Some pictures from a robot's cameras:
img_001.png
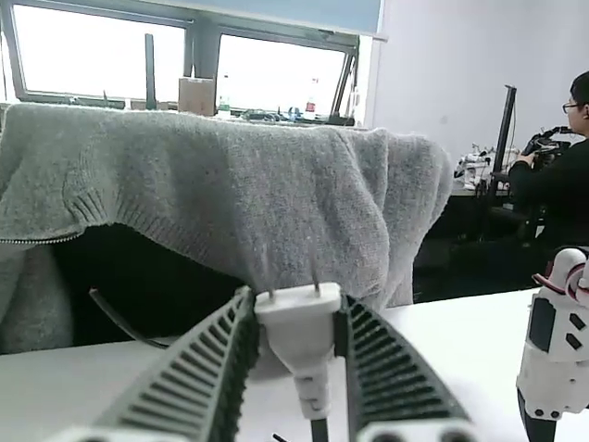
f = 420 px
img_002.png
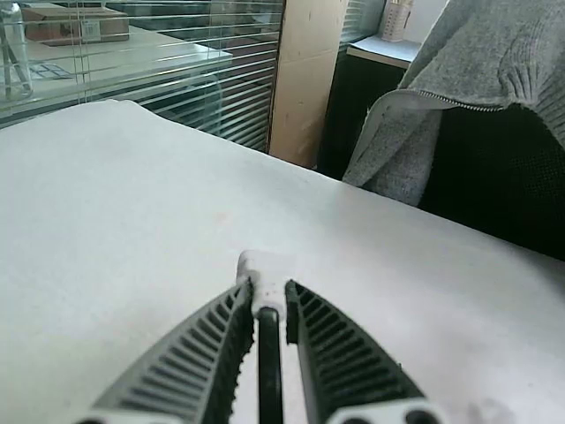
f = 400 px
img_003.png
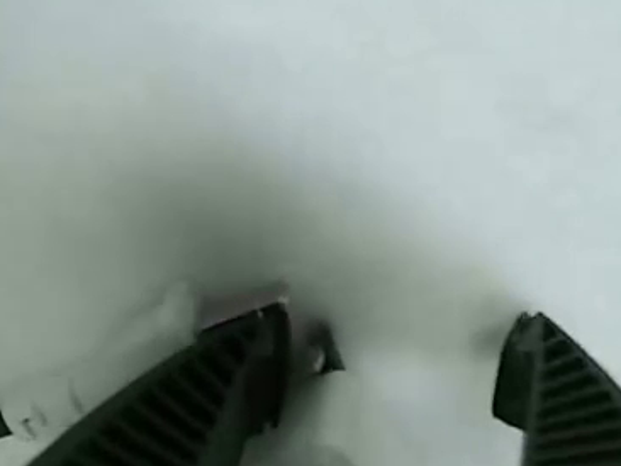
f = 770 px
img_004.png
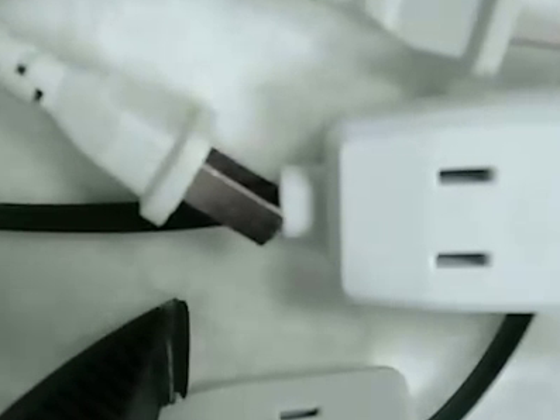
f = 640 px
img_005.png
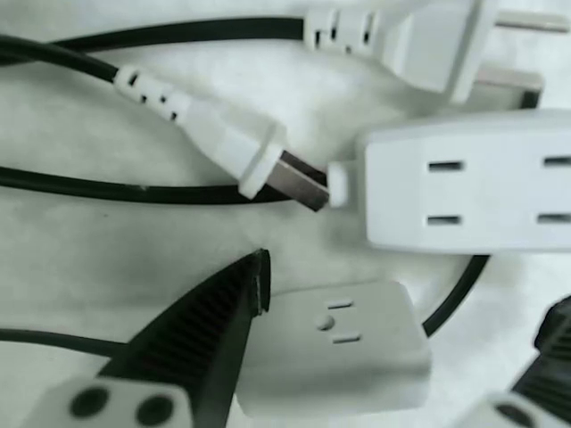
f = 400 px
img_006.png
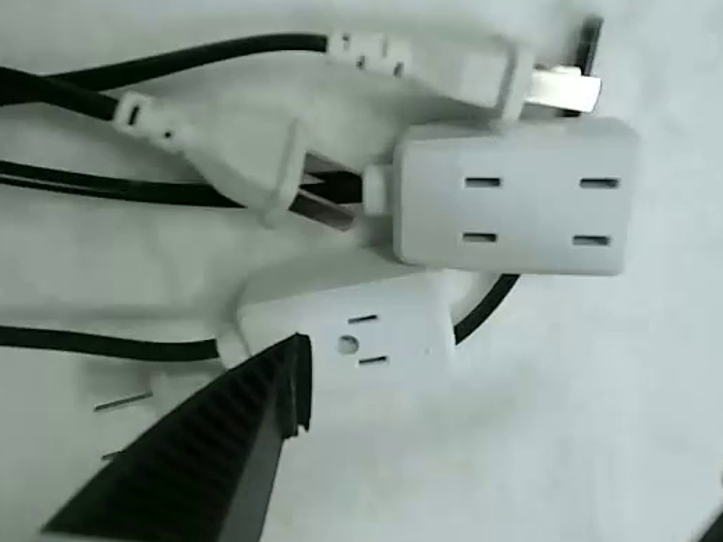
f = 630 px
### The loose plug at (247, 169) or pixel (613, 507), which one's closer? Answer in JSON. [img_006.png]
{"answer": "loose plug at (247, 169)"}

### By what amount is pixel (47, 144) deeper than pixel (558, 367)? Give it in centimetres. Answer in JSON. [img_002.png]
{"answer_cm": 6.9}

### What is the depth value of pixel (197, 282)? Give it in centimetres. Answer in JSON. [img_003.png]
{"answer_cm": 14.6}

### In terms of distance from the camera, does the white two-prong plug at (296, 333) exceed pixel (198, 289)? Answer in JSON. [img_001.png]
{"answer": false}

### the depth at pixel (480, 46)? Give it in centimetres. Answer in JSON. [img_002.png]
{"answer_cm": 30.7}

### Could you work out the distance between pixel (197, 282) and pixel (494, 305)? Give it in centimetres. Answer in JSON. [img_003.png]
{"answer_cm": 5.7}

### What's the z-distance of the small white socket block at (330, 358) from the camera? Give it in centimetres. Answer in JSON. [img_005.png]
{"answer_cm": 10.0}

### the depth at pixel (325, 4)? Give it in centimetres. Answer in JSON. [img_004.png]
{"answer_cm": 10.2}

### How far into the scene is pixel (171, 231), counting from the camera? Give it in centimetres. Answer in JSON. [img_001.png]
{"answer_cm": 36.6}

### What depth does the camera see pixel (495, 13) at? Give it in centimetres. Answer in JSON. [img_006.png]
{"answer_cm": 13.2}

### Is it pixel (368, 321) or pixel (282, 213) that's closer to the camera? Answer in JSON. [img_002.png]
{"answer": "pixel (368, 321)"}

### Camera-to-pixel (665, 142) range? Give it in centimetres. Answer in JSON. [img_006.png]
{"answer_cm": 14.7}

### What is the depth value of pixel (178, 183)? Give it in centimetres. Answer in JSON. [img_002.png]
{"answer_cm": 32.4}

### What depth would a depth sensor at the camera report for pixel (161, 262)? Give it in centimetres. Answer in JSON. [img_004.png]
{"answer_cm": 11.5}

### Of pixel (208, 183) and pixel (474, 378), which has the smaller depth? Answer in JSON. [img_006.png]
{"answer": "pixel (208, 183)"}

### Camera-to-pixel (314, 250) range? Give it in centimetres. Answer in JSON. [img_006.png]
{"answer_cm": 16.0}

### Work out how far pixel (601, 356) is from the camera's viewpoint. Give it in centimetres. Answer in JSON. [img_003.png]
{"answer_cm": 15.6}

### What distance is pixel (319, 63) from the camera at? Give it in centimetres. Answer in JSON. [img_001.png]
{"answer_cm": 241.5}

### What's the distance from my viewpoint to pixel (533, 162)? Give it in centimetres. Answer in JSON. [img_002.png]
{"answer_cm": 36.5}

